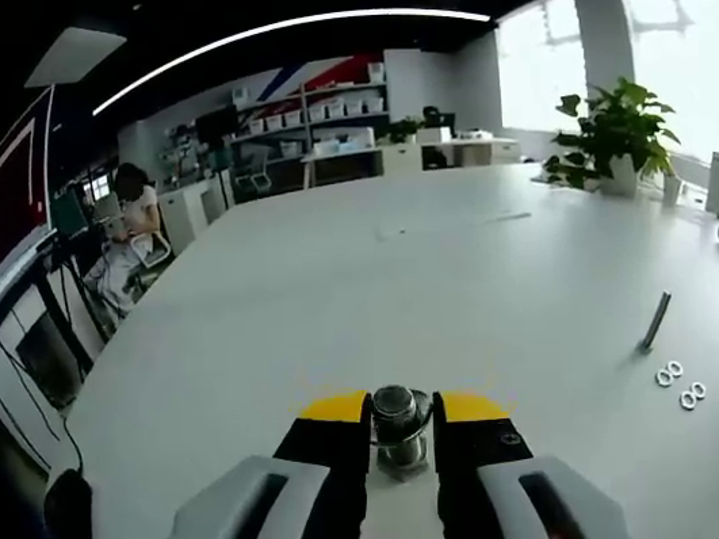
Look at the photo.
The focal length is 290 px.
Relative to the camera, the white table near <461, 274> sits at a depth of 322 millimeters.
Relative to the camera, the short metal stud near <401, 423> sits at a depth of 106 millimeters.
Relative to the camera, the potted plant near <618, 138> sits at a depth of 434 millimeters.
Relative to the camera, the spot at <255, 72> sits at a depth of 4678 millimeters.
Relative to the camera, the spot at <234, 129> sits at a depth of 3943 millimeters.
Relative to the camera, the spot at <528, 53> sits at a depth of 2552 millimeters.
